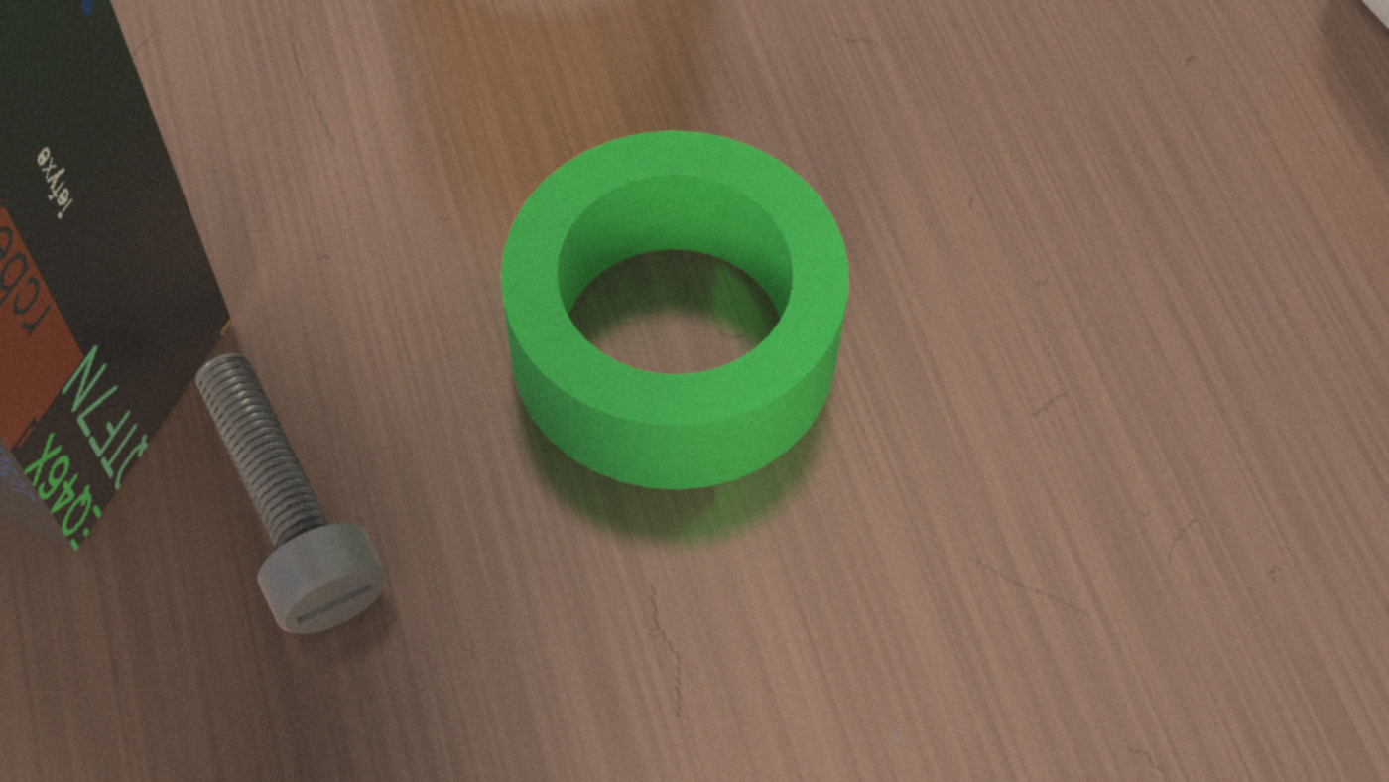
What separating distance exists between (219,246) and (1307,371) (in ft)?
0.524

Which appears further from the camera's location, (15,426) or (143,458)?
(143,458)

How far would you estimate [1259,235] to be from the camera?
28.7 centimetres

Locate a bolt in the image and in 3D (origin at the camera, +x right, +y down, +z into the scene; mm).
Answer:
(310, 550), at (-49, 20, 243)

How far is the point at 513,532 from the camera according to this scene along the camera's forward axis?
0.261 m

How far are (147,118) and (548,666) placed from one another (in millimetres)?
86

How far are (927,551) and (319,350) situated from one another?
0.091 m

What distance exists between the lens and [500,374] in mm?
273

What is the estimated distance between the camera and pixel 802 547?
0.856 feet

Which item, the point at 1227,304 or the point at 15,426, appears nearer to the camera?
the point at 15,426

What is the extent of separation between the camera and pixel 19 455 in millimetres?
234

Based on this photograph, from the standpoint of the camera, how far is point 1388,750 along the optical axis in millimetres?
248

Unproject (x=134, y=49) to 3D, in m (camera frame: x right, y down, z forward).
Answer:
(-0.088, -0.054, 0.300)

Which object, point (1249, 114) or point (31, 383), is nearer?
point (31, 383)

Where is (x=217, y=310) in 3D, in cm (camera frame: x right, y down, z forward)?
(-6.7, -1.1, 27.0)

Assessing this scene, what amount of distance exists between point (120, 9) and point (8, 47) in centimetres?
10.9

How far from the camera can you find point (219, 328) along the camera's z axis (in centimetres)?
27.3

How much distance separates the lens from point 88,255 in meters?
0.231
